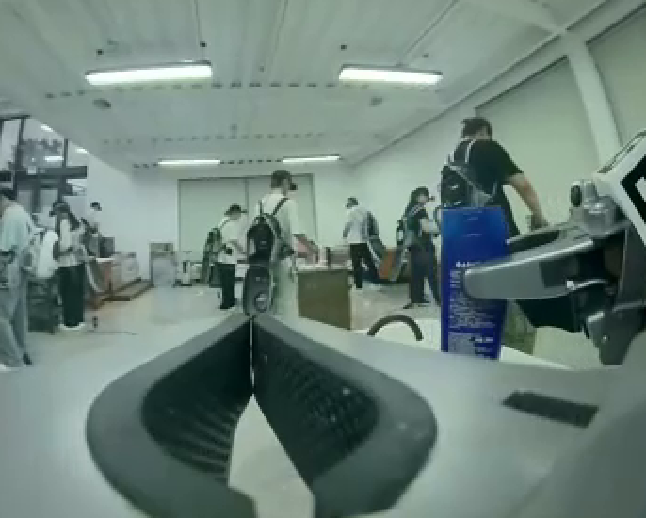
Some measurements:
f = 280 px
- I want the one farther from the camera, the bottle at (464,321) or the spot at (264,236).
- The spot at (264,236)
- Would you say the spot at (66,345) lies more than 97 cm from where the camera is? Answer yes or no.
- Yes
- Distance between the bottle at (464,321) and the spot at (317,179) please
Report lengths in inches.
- About 213.4 in
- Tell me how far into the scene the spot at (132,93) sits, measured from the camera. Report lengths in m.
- About 2.534 m
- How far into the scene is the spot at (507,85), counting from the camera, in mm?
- About 3143 mm
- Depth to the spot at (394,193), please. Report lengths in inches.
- About 236.3 in
